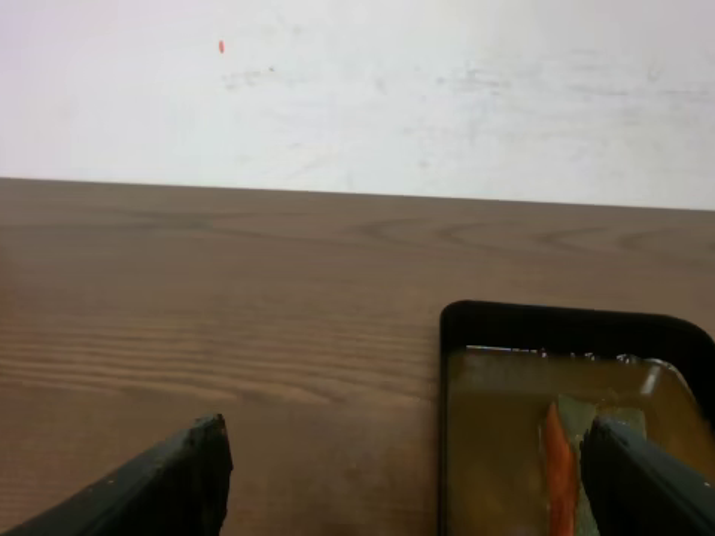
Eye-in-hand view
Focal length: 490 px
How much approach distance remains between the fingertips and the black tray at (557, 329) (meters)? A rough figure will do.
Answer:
0.23 meters
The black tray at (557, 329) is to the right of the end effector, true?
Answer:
yes
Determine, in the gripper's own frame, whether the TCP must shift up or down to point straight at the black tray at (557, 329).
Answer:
down
